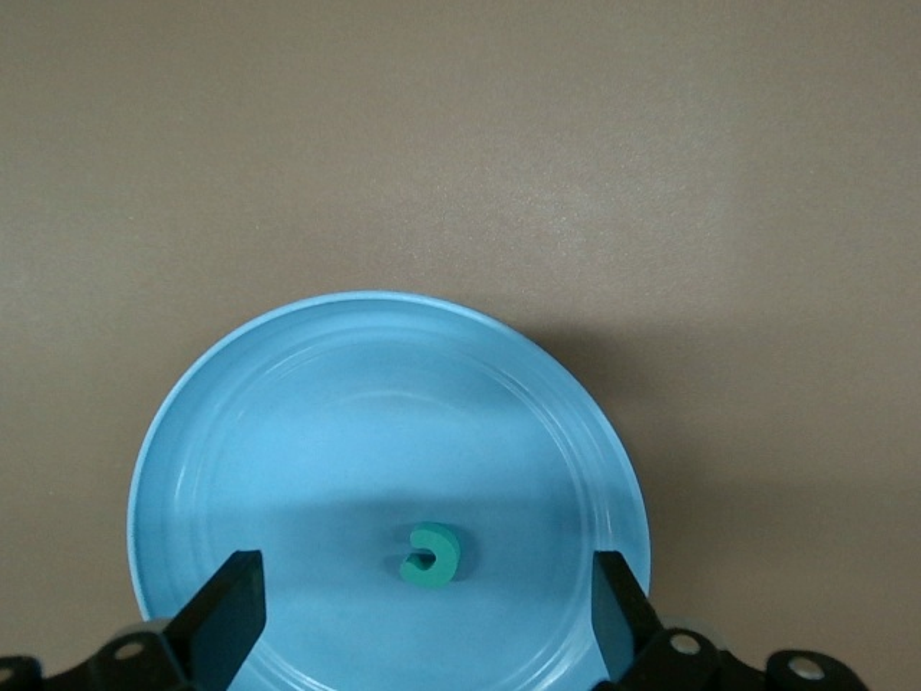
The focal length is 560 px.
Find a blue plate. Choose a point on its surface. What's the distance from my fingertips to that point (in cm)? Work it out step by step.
Where the fingertips would meet: at (430, 562), depth ≈ 16.4 cm
Blue plate: at (353, 418), depth ≈ 22.4 cm
Forward = object depth - fingertip depth = 22.4 - 16.4 = 6.0 cm
Right of the fingertips ≈ -3.5 cm
Down from the fingertips ≈ -3.6 cm
Straight-line distance = √(forward² + right² + down²) = √(6.0² + (-3.5)² + (-3.6)²) = 7.8 cm
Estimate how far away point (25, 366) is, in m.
0.242
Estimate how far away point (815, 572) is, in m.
0.216
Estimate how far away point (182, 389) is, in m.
0.210
